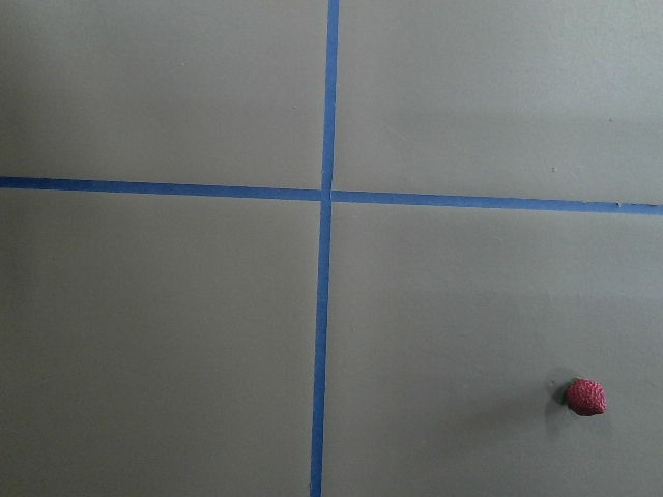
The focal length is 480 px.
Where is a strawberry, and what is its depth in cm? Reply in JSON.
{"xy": [585, 393], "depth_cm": 40.1}
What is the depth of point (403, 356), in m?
0.425
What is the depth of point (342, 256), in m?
0.428
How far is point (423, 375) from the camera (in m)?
0.424
